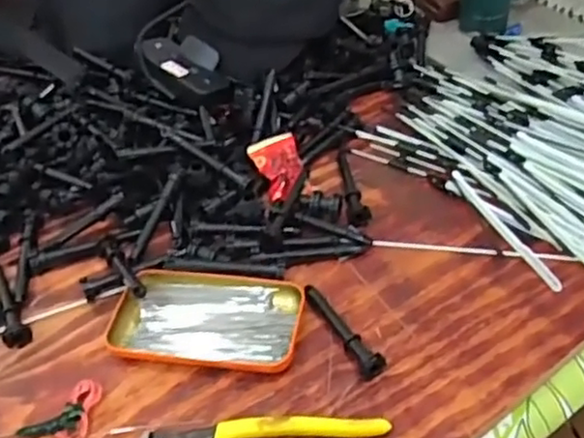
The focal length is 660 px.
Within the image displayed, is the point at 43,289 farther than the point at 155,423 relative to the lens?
Yes

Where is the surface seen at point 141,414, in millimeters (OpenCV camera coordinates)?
(-106, 140, 485)

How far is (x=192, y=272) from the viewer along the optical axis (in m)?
0.554

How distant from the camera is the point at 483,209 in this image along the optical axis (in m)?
0.568

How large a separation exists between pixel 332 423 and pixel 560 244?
24.9 centimetres

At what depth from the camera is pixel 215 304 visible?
0.538 meters

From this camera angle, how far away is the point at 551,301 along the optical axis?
512 millimetres

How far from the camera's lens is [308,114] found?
0.669 metres

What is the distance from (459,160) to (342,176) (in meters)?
0.112

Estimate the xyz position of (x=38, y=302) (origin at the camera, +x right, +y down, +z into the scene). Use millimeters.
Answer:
(-209, 69, 566)

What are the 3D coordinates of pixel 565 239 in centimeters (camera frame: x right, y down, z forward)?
(23.1, 1.7, 53.9)

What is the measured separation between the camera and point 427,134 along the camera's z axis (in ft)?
2.074

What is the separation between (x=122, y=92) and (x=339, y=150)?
0.813 feet

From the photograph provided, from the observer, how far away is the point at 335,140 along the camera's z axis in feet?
2.163

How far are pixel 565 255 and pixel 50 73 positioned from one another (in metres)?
0.574

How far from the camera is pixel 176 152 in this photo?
0.623m

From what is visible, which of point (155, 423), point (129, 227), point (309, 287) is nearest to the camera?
point (155, 423)

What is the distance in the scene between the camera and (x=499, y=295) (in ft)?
1.706

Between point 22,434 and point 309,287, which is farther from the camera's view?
point 309,287

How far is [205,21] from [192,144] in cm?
17.4

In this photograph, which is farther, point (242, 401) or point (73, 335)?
point (73, 335)

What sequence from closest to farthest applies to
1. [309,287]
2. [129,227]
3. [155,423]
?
[155,423] < [309,287] < [129,227]

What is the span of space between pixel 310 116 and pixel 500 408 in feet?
1.135
